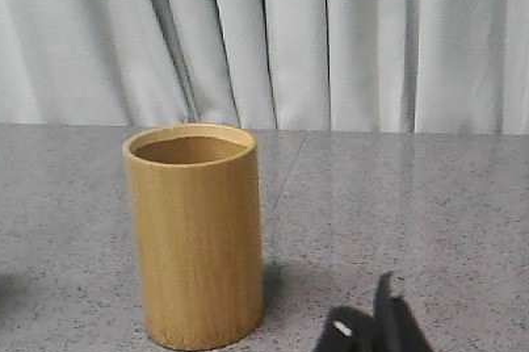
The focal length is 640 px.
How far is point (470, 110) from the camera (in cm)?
83.5
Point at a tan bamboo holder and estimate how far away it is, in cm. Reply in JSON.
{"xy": [192, 172], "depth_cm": 37.9}
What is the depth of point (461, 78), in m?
0.816
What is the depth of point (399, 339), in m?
0.097
